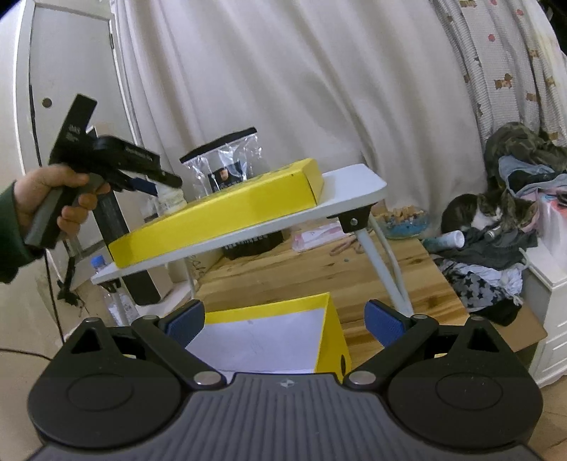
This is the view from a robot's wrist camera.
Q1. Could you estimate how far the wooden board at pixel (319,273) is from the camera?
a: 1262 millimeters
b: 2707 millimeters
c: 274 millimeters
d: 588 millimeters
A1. d

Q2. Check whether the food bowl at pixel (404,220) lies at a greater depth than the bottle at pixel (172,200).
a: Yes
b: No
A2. a

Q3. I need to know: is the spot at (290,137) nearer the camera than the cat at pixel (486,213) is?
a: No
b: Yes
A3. a

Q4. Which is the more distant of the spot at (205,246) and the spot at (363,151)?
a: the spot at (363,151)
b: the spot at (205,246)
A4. a

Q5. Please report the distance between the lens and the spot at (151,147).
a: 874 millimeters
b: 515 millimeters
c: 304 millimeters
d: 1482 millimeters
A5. a

